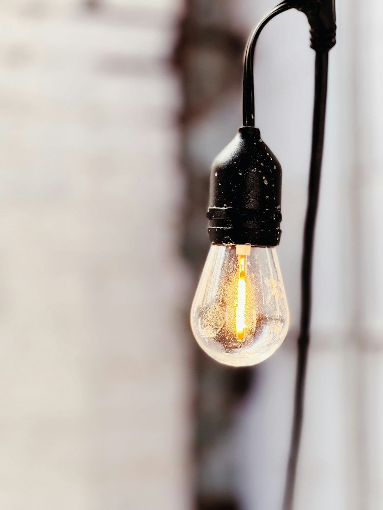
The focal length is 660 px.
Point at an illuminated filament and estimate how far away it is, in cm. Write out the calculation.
Location: (240, 301)
Edge pixels: (239, 339), (241, 255)
Size in the image = sqrt((241 - 239)^2 + (339 - 255)^2) = 84 px
Physical size ≈ 4.9 cm
Distance = focal length * physical size / size in the image = 660 * 4.9 / 84 = 38.5 cm
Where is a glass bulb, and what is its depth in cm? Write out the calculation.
Location: (240, 305)
Edge pixels: (237, 365), (243, 245)
Size in the image = sqrt((243 - 237)^2 + (365 - 245)^2) = 120 px
Physical size ≈ 7.0 cm
Distance = focal length * physical size / size in the image = 660 * 7.0 / 120 = 38.5 cm
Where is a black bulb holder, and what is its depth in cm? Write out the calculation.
Location: (245, 193)
Edge pixels: (244, 243), (247, 126)
Size in the image = sqrt((247 - 244)^2 + (243 - 126)^2) = 117 px
Physical size ≈ 6.6 cm
Distance = focal length * physical size / size in the image = 660 * 6.6 / 117 = 37.2 cm
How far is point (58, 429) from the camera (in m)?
0.574
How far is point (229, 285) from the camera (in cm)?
38.6
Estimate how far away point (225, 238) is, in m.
0.374
